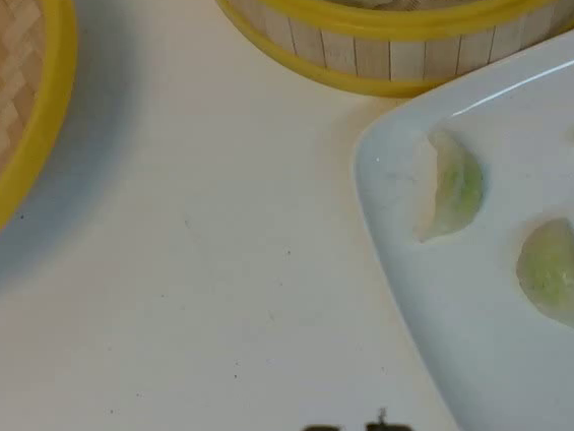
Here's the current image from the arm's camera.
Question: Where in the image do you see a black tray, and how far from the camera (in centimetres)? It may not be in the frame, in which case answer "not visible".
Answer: not visible

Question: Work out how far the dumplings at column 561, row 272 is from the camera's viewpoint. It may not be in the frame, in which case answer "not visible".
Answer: 44.6 cm

